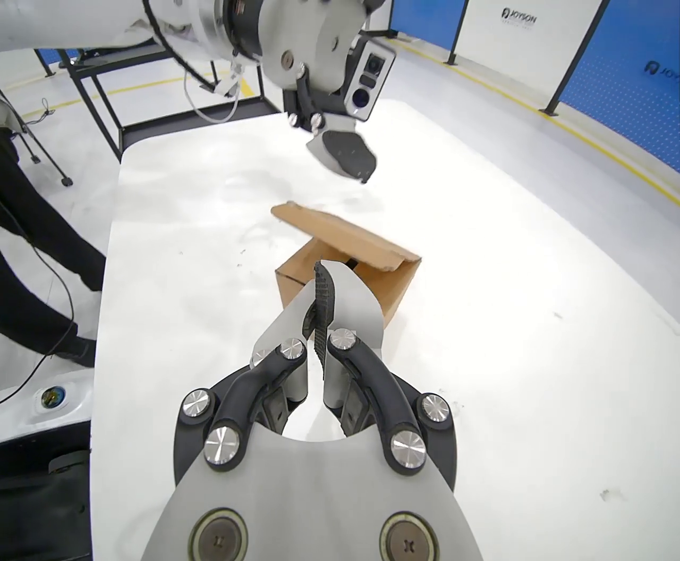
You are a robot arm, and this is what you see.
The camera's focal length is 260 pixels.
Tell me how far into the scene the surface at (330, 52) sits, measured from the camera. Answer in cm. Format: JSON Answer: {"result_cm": 16.5}
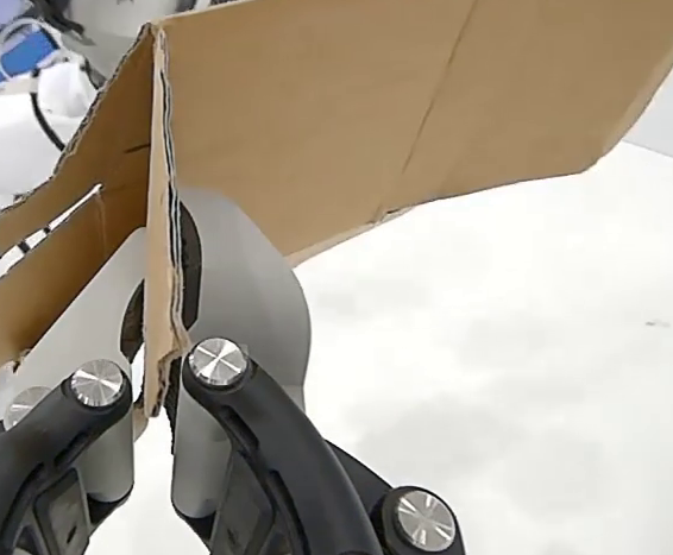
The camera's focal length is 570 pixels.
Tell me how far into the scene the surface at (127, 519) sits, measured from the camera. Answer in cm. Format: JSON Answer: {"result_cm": 46.5}
